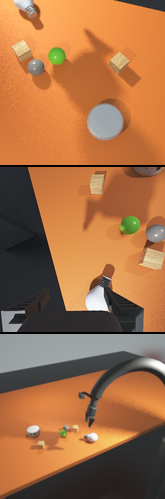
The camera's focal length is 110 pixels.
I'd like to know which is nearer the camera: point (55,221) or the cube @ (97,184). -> the cube @ (97,184)
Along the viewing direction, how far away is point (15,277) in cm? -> 139.7cm
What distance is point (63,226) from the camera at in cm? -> 33.9cm
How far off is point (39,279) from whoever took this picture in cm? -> 131.3cm
